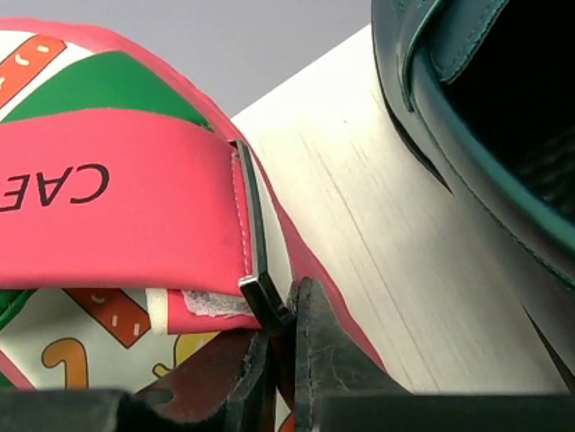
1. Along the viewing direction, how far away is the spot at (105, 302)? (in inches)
Roughly 5.4 inches.
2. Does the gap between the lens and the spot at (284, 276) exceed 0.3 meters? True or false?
False.
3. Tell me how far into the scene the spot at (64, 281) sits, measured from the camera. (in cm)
Roughly 10.2 centimeters.
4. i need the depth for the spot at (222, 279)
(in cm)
Roughly 10.3 centimeters.
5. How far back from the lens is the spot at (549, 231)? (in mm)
Roughly 96 millimeters.
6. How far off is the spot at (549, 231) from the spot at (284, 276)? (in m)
Roughly 0.052 meters.
